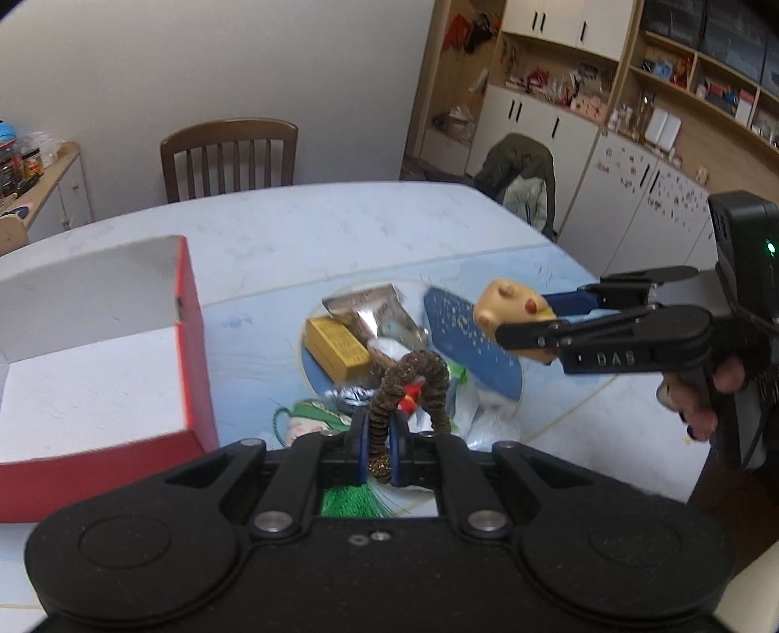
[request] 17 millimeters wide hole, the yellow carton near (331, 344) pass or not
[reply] Nope
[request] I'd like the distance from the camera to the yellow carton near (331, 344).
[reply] Maybe 31.8 centimeters.
